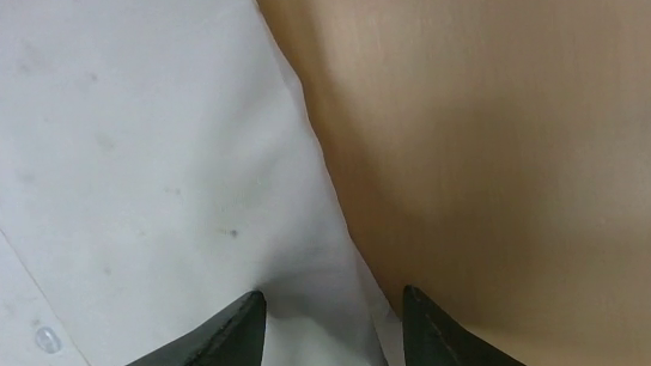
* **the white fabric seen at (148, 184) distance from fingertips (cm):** 7.1
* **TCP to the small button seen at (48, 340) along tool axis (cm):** 1.6
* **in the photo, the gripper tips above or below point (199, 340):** above
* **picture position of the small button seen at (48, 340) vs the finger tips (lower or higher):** lower
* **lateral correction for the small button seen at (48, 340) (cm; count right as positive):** -12.5
